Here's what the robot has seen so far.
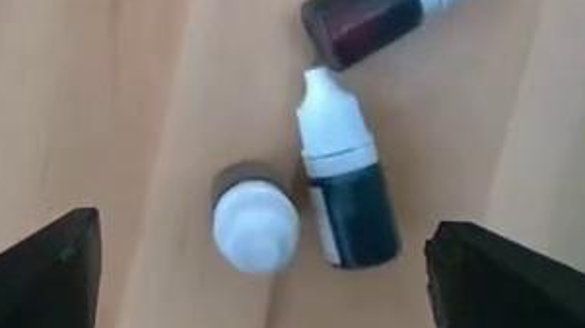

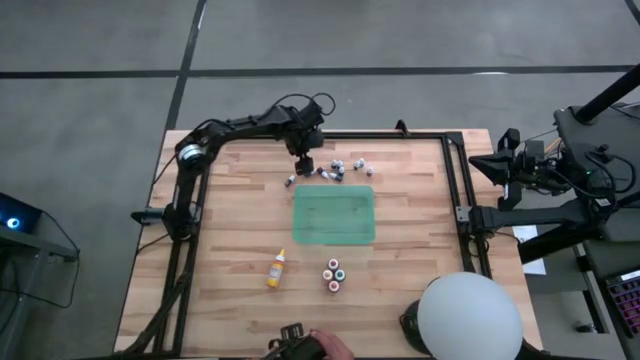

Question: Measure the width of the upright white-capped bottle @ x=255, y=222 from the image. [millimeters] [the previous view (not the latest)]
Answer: 19

